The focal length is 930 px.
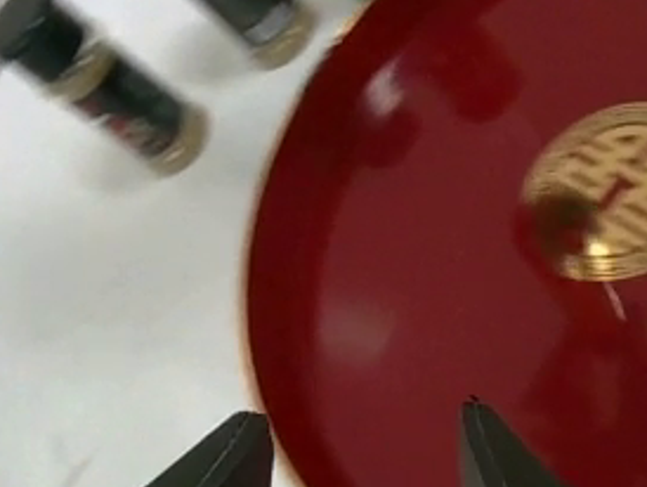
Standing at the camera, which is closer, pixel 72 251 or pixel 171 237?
pixel 171 237

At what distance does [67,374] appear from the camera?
1.516 ft

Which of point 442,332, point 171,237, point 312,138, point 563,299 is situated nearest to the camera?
point 563,299

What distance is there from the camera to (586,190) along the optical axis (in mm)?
328

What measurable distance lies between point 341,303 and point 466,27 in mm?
132

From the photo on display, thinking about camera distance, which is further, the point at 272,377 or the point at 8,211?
the point at 8,211

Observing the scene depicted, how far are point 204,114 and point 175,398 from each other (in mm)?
156

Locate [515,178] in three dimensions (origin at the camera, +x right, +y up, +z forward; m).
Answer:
(0.073, 0.024, 0.349)

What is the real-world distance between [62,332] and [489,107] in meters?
0.247

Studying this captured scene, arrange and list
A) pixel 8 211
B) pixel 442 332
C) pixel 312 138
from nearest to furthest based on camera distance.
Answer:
pixel 442 332
pixel 312 138
pixel 8 211

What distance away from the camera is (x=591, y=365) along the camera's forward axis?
294 millimetres

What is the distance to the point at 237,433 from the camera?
0.129 metres

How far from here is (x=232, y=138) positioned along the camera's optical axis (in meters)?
0.469

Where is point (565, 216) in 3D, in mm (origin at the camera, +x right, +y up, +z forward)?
(86, 10, 328)

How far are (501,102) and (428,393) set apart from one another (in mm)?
122

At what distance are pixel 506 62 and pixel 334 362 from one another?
0.460 ft

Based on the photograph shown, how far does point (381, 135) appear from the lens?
40.3cm

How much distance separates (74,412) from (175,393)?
2.58 inches

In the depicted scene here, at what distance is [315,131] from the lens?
41.0 centimetres

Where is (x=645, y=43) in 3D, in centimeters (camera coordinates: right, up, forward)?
(12.0, 7.4, 34.2)

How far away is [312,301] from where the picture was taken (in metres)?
0.382

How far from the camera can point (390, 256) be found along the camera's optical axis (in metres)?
0.368

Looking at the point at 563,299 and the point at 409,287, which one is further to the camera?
the point at 409,287
